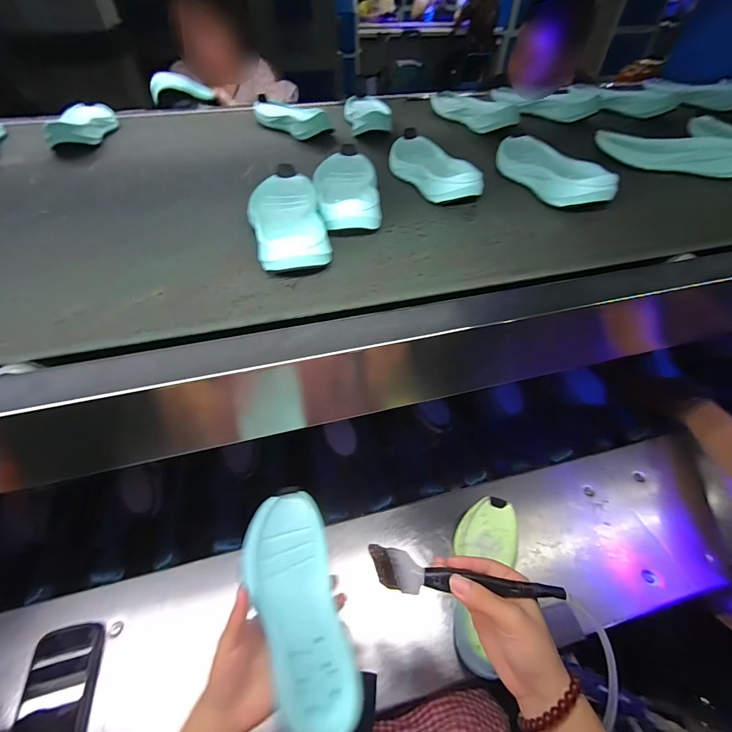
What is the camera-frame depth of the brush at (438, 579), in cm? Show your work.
Edge pixels: (368, 551), (567, 598)
True size parallel to the image plane ≈ 18.1 cm
Size in the image = sqrt((567 - 368)^2 + (598 - 551)^2) = 204 px
Focal length ≈ 360 px
Depth = focal length * true size / size in the image = 360 * 18.1 / 204 = 31.9 cm
